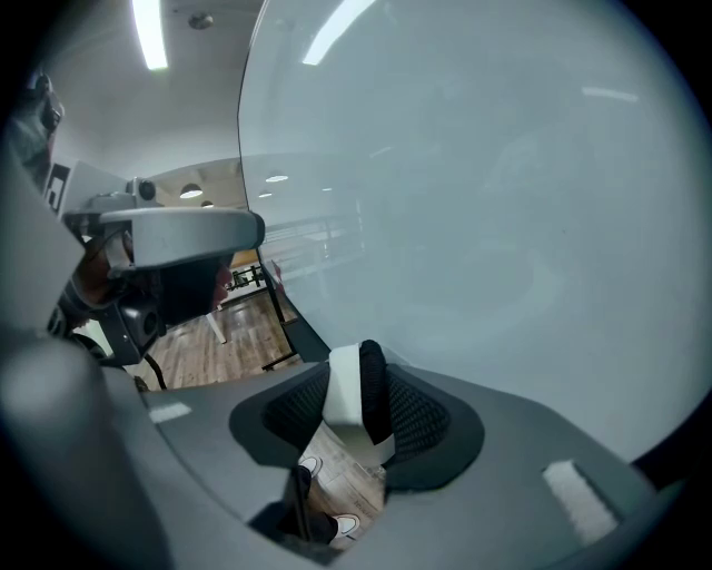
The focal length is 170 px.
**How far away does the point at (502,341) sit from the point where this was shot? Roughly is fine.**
About 8 cm

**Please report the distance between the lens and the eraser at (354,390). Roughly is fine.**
About 10 cm

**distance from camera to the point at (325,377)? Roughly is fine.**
About 10 cm

